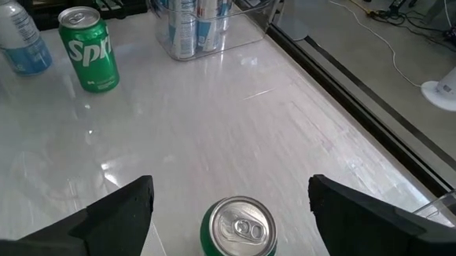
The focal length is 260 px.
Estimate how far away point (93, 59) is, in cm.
37.2
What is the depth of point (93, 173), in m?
0.35
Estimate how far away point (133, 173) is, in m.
0.36
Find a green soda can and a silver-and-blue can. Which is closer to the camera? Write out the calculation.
Green soda can: at (238, 226), depth ≈ 20.5 cm
Silver-and-blue can: at (4, 18), depth ≈ 37.2 cm
Depths: 20.5 < 37.2
Closer: green soda can
